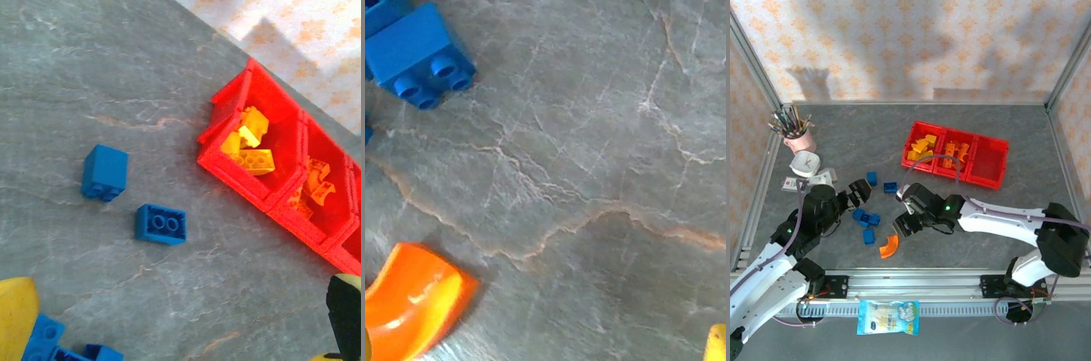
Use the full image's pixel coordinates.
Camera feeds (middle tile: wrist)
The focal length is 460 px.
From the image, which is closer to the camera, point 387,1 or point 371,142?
point 387,1

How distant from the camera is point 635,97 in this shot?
181 mm

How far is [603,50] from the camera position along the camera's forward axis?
0.609 feet

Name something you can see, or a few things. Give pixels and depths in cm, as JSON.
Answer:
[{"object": "grey table", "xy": [684, 132], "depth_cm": 17.7}]

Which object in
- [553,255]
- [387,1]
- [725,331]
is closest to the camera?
[725,331]

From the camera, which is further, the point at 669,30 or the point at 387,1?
the point at 669,30

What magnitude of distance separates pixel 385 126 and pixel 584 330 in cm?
12.0

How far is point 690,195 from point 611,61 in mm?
62

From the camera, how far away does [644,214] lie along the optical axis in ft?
0.577

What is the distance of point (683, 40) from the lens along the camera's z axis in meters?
0.181

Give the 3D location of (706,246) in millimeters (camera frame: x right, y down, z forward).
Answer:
(60, 25, 171)

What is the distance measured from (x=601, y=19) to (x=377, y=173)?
11.5cm

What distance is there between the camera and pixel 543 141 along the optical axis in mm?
186

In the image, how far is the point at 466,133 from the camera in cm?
19.2

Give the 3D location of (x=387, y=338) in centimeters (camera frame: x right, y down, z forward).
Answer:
(-6.2, 6.2, 17.7)

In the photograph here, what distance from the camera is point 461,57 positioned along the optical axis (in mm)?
176

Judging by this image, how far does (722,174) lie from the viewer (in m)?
0.173
